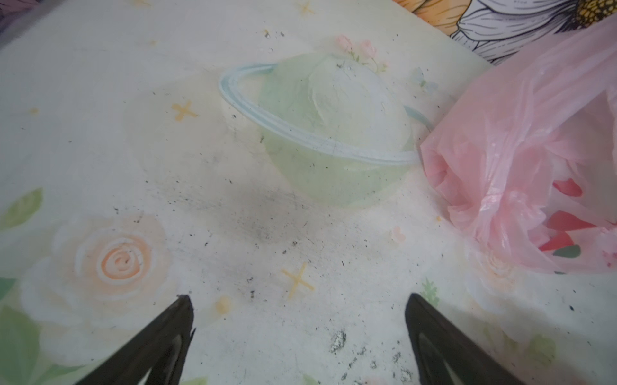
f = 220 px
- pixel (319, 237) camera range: 8.3 inches
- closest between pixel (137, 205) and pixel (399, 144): pixel (137, 205)
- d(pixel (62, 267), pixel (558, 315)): 19.5 inches
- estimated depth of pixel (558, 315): 10.1 inches
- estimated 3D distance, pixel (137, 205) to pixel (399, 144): 11.1 inches
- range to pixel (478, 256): 9.9 inches
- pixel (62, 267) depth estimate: 6.2 inches
